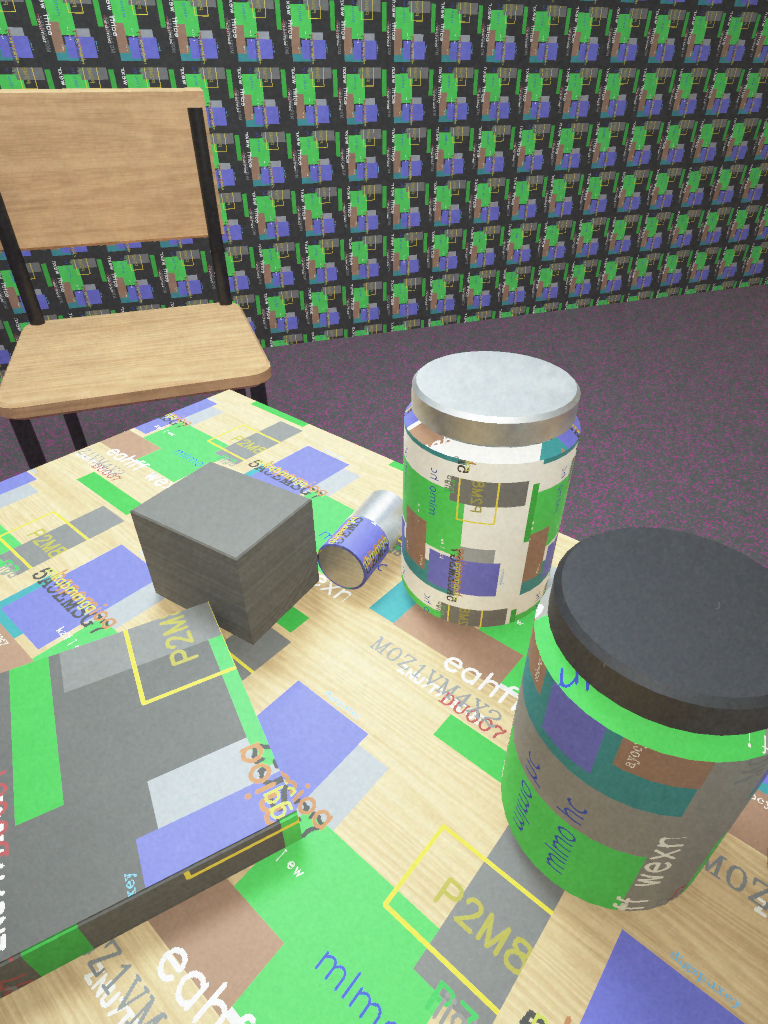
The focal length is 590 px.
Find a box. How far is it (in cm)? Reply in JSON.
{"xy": [229, 547], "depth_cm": 28.7}
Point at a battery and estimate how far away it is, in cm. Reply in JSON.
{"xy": [362, 540], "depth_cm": 33.9}
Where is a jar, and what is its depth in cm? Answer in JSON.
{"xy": [639, 714], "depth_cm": 15.6}
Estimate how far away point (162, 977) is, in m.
0.200
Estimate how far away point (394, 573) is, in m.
0.362
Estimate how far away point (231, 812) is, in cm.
22.4
